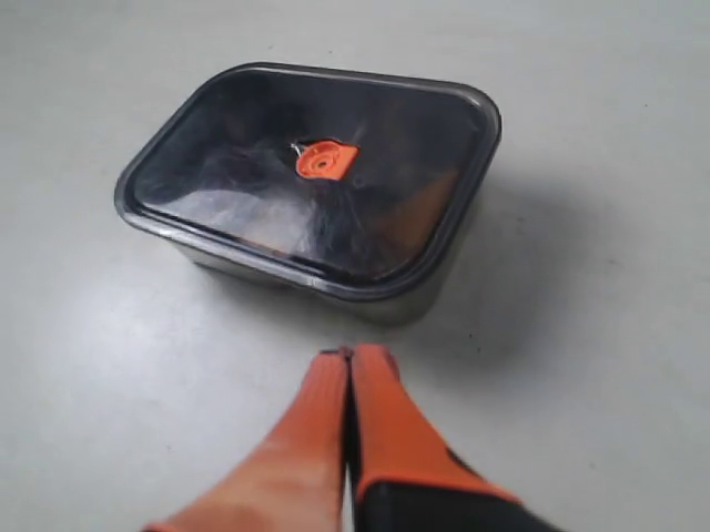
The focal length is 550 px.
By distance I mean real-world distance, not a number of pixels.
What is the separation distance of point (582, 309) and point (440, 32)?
11.79 inches

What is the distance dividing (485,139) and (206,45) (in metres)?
0.39

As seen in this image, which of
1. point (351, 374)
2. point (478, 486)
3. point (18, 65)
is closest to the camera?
point (478, 486)

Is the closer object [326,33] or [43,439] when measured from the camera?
[43,439]

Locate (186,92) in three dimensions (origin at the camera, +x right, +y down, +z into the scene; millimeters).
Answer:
(-161, -146, 532)

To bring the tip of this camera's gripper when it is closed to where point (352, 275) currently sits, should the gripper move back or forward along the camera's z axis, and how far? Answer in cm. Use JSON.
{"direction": "forward", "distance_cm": 14.7}

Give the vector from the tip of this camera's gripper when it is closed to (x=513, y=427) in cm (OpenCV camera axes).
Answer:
(7.9, 5.9, 15.2)

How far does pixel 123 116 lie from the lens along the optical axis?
533 millimetres

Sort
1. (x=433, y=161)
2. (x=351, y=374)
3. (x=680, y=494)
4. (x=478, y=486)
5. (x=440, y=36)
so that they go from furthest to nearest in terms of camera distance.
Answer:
1. (x=440, y=36)
2. (x=433, y=161)
3. (x=680, y=494)
4. (x=351, y=374)
5. (x=478, y=486)

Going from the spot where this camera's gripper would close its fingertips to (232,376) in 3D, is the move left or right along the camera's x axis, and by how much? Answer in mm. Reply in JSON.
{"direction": "left", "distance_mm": 72}

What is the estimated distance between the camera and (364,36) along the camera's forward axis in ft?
1.70

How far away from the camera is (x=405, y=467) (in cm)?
7.3

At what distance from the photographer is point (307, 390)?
0.10 m

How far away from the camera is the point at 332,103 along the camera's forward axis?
0.34 m

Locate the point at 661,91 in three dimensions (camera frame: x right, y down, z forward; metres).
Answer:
(0.213, -0.105, 0.382)

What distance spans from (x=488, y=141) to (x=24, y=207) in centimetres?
40.7

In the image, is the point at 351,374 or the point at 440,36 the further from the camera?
the point at 440,36

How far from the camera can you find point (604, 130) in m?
0.37

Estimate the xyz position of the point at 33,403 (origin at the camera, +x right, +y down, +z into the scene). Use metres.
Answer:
(-0.206, 0.104, 0.356)

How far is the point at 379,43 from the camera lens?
50.4 centimetres

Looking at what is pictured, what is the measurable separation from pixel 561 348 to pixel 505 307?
0.123ft

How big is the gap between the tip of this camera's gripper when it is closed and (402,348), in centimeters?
19.7

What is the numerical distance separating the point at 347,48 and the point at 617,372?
368 millimetres

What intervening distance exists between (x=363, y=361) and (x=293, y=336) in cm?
23.4

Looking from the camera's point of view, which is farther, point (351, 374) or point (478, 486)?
point (351, 374)

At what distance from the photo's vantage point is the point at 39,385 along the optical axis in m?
0.36

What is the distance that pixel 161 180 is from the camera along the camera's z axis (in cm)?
34.3
